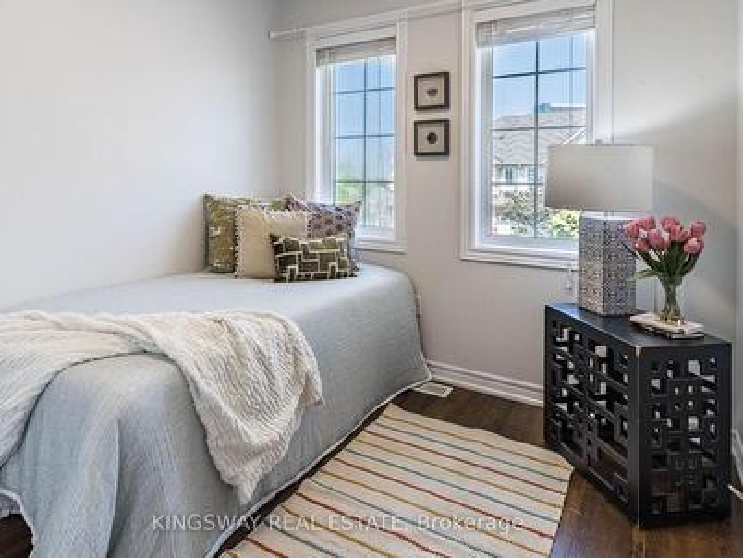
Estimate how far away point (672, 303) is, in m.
1.791
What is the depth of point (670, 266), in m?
1.785
